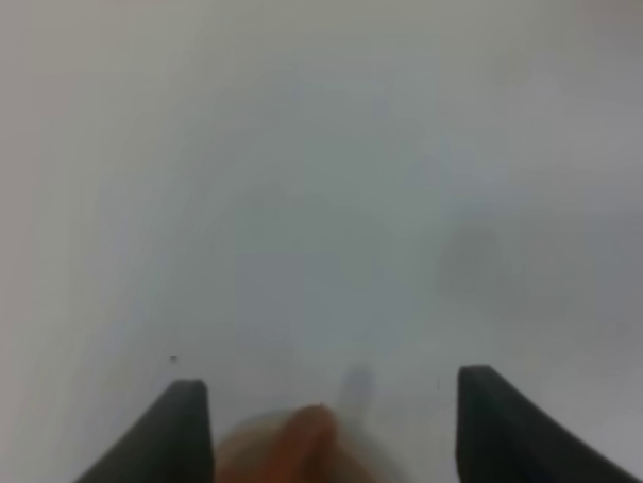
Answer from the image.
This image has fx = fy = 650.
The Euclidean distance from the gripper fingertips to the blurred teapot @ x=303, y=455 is 16.5 cm.
